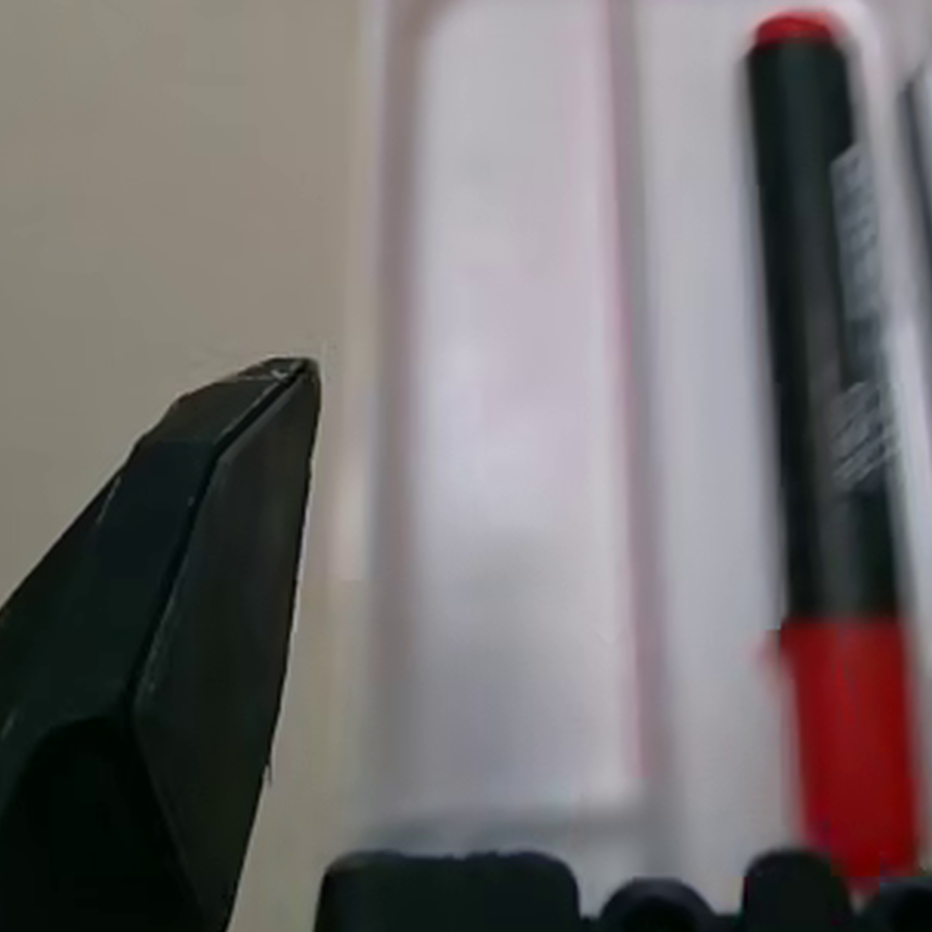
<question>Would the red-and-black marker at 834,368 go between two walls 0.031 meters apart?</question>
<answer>Yes</answer>
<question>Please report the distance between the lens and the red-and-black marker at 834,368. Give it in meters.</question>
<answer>0.165 meters from the camera.</answer>
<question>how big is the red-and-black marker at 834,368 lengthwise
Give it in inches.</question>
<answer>My estimate is 4.8 inches.</answer>
